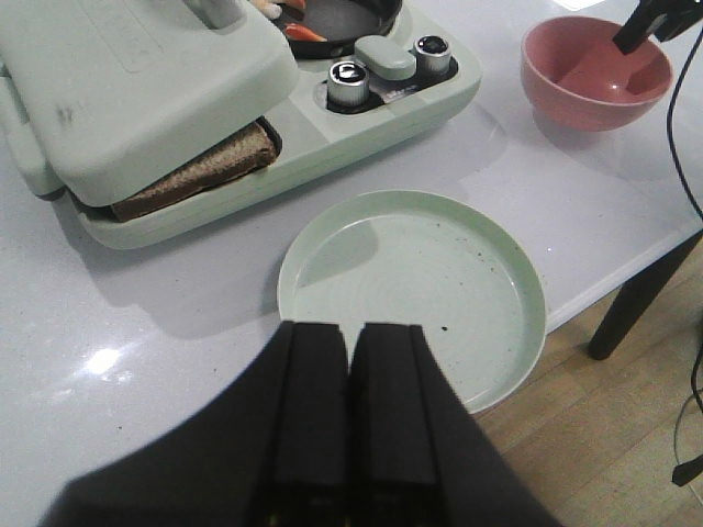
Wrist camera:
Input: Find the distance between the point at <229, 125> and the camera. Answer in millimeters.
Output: 342 millimeters
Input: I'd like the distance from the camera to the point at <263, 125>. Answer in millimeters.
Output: 408 millimeters
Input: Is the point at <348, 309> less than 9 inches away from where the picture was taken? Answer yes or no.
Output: no
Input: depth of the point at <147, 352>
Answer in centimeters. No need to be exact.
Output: 35 centimeters
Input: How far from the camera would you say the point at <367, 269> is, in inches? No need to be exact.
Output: 16 inches
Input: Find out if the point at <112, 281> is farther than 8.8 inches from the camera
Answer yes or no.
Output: yes
